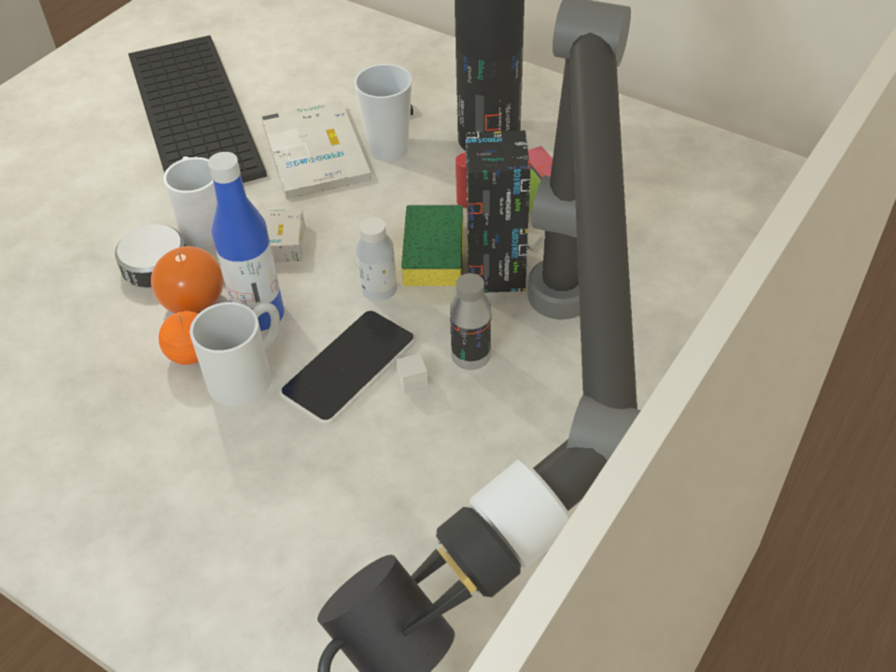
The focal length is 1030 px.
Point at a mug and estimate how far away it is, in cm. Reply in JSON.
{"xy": [240, 364], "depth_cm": 109.4}
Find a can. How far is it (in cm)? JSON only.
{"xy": [145, 251], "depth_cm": 126.0}
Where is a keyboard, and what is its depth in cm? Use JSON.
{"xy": [193, 105], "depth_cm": 148.6}
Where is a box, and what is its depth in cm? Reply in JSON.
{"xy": [497, 208], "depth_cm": 114.5}
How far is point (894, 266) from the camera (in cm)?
257.5
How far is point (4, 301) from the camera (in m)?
1.259
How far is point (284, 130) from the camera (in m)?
1.446
